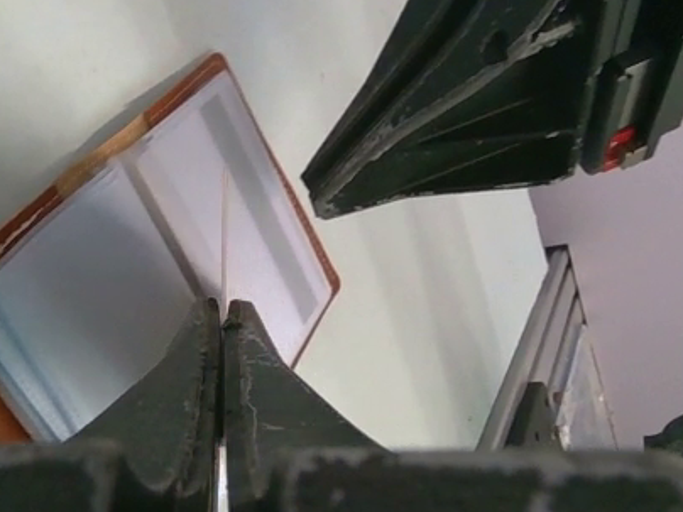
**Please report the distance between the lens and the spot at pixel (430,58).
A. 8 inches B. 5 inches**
A. 8 inches

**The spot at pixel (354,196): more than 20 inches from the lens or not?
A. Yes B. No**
B. No

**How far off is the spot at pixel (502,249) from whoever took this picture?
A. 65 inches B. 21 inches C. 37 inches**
B. 21 inches

